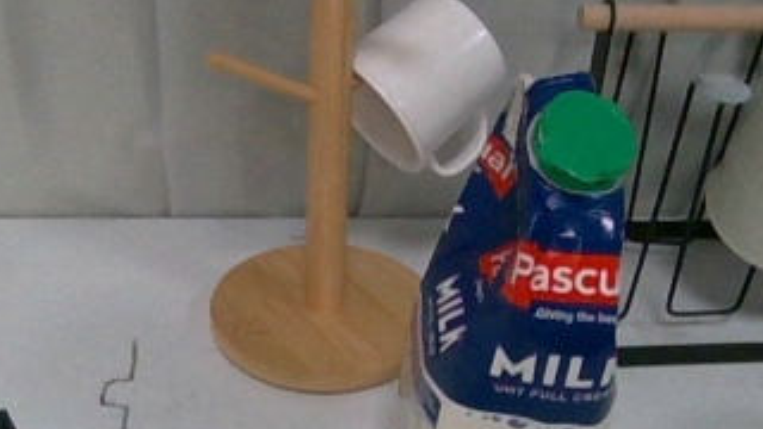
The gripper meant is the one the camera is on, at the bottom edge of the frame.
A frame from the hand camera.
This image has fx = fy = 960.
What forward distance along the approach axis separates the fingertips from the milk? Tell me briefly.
Close to 16.1 cm.
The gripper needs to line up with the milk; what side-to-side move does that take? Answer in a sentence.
That's 5.9 cm to the right.
